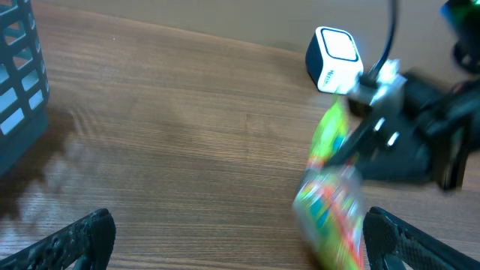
Q: gripper to the grey plastic basket at (x=24, y=85): go left or go right?
A: left
Q: With 0.3 meters more along my pointing direction, would I still be short of the grey plastic basket at (x=24, y=85)? Answer yes or no.
A: no
Q: To point my fingers straight at the grey plastic basket at (x=24, y=85), up or down in my image?
A: up
